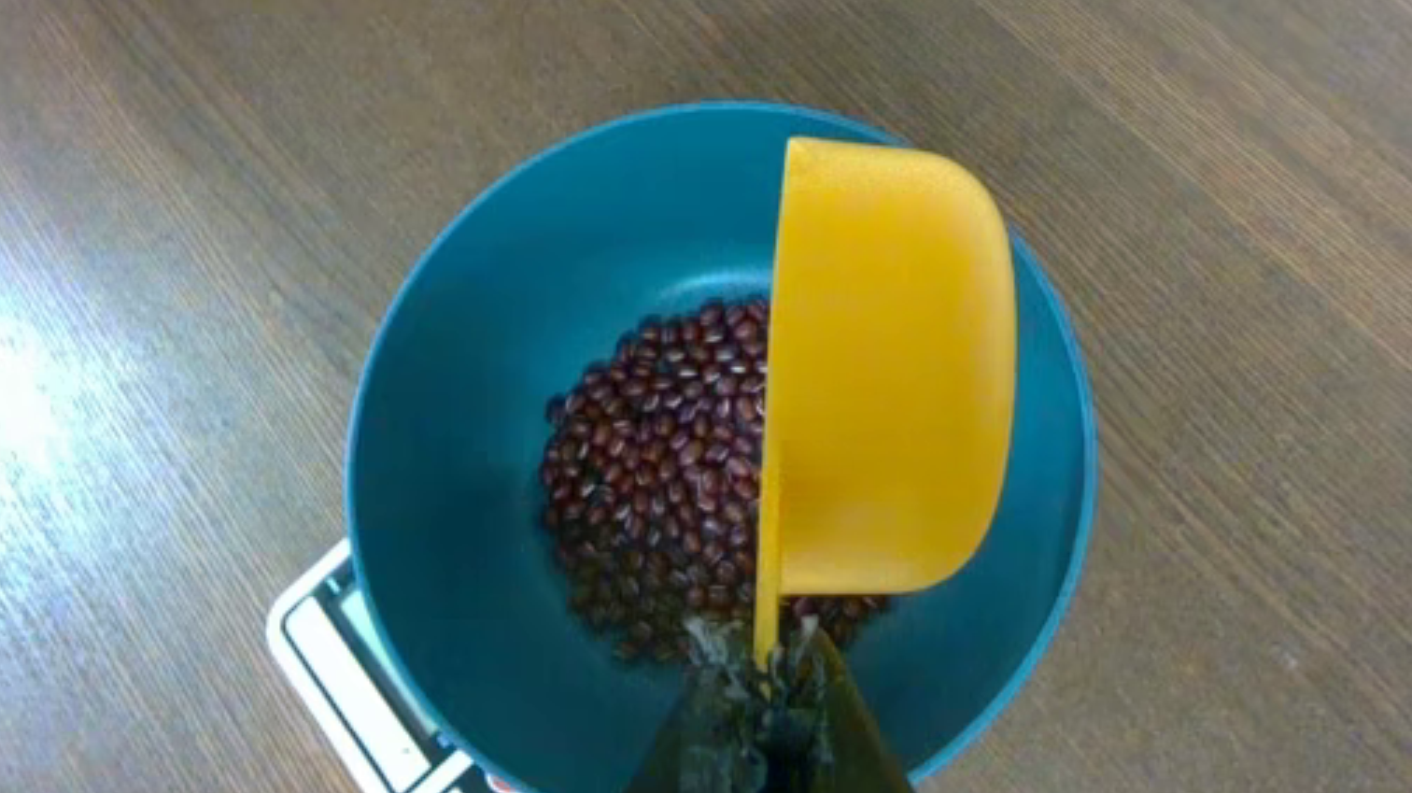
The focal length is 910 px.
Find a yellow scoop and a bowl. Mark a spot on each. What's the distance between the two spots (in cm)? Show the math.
Yellow scoop: at (892, 267), depth ≈ 10.7 cm
Bowl: at (617, 231), depth ≈ 25.8 cm
Offset in the image plane ≈ 6.3 cm
Depth offset = 25.8 − 10.7 = 15.1 cm
Total distance = √(offset in the image plane² + depth offset²) = √(6.3² + 15.1²) = 16.4 cm
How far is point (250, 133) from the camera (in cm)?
35.5
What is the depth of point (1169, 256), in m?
0.323
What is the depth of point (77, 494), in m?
0.311
